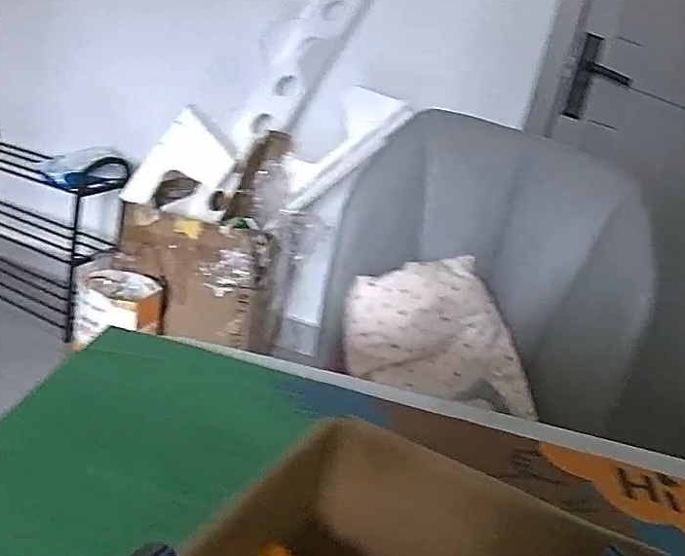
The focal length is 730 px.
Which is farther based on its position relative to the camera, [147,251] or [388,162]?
[147,251]

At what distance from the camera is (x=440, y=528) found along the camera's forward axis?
290 mm

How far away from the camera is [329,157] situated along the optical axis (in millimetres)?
1863

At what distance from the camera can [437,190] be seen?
3.549 feet

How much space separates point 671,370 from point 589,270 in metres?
1.16

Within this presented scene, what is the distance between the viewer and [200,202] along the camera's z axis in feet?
6.28

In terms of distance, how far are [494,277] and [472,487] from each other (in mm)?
839

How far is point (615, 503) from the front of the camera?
1.540 ft

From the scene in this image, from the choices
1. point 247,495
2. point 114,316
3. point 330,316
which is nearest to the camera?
point 247,495

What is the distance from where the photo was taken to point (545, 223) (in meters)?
1.07

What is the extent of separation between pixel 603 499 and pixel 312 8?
1643 mm

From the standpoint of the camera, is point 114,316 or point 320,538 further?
point 114,316

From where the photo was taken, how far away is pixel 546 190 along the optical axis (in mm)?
1080

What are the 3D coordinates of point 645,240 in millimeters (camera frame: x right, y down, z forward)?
(440, -65, 1000)

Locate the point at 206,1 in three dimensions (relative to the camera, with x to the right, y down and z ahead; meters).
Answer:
(-0.392, -0.796, 1.946)

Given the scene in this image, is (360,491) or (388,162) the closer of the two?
(360,491)

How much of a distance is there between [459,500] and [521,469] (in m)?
0.23

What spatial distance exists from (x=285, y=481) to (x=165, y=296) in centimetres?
162.9

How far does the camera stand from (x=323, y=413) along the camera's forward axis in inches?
19.90

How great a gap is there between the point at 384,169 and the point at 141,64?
4.166ft

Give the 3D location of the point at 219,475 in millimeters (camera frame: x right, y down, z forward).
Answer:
(-73, 115, 412)

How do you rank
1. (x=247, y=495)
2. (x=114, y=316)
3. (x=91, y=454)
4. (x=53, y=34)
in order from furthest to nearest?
(x=53, y=34)
(x=114, y=316)
(x=91, y=454)
(x=247, y=495)

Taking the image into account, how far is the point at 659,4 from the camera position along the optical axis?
1.71 metres
